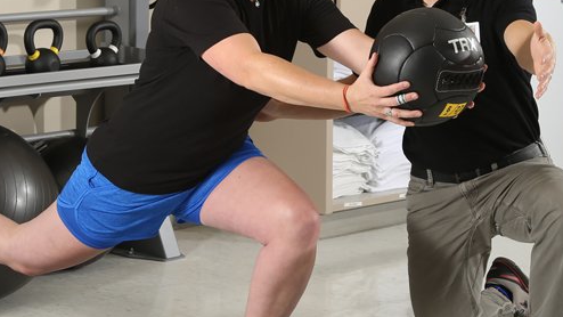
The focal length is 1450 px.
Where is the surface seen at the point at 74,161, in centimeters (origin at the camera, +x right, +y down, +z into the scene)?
(-65, 1, 458)

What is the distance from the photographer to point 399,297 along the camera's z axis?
4379 millimetres

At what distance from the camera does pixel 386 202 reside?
17.3 feet

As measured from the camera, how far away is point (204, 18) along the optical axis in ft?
10.2

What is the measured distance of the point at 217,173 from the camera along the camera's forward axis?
10.8 feet

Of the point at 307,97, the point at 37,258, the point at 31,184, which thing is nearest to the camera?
the point at 307,97

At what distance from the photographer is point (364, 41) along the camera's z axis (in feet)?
10.8

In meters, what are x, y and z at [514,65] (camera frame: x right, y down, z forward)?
(0.54, -0.22, 3.37)

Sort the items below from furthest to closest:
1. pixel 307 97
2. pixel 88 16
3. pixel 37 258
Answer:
pixel 88 16 → pixel 37 258 → pixel 307 97

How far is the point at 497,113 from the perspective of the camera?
340 centimetres

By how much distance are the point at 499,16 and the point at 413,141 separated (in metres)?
0.42

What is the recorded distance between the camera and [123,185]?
325cm

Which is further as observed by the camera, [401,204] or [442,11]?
[401,204]

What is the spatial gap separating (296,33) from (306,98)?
0.51m

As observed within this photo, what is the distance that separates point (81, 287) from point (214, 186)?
4.33 feet

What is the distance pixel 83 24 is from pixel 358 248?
122cm

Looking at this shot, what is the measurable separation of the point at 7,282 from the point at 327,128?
1.33 meters

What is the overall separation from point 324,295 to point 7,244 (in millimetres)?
1189

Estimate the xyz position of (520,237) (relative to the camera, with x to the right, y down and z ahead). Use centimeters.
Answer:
(56, 18, 338)

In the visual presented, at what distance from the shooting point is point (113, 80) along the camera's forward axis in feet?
15.0

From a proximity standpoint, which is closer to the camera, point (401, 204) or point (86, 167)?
point (86, 167)

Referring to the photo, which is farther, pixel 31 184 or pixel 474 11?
pixel 31 184

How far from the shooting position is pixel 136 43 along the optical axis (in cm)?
490
